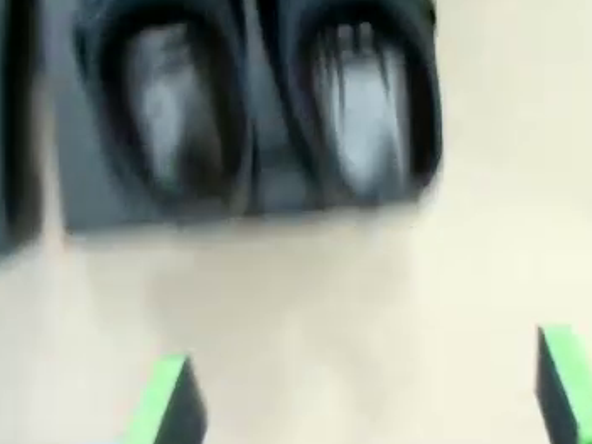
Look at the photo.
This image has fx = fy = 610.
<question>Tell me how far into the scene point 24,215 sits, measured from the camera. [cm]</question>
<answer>It's roughly 36.8 cm from the lens.</answer>
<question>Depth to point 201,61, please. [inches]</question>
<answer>Depth: 10.0 in.</answer>
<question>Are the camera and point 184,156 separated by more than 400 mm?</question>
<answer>no</answer>
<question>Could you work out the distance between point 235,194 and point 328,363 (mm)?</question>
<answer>About 194 mm, straight-line.</answer>
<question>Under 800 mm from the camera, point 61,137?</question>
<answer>yes</answer>
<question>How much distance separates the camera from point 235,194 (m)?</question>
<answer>The camera is 0.264 m from point 235,194.</answer>
